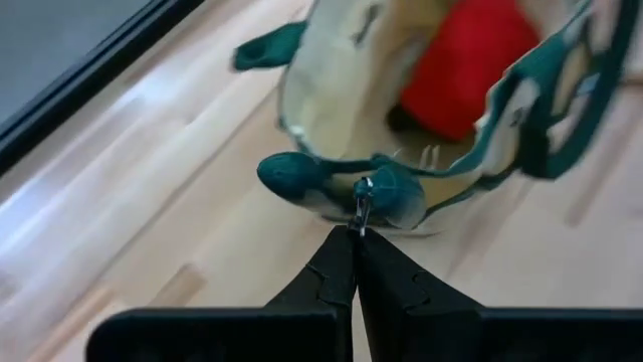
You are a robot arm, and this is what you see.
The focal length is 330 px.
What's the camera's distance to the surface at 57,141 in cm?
30.4

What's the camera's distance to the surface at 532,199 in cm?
28.0

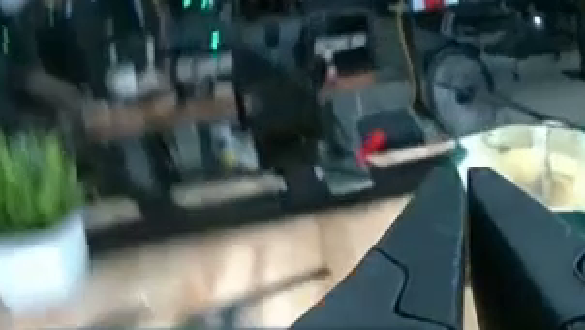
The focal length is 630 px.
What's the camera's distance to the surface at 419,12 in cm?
403.2

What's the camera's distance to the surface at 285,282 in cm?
60.0

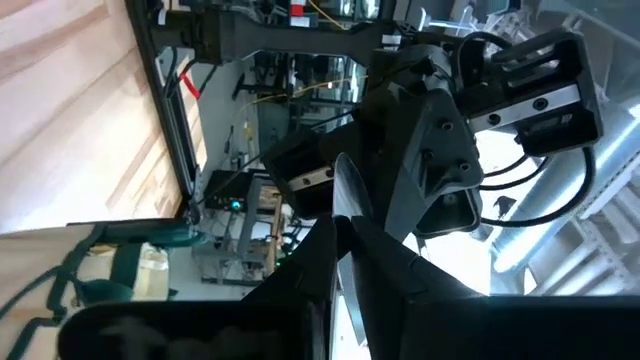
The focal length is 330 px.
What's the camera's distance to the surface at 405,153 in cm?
14.7

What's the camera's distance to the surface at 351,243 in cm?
10.1

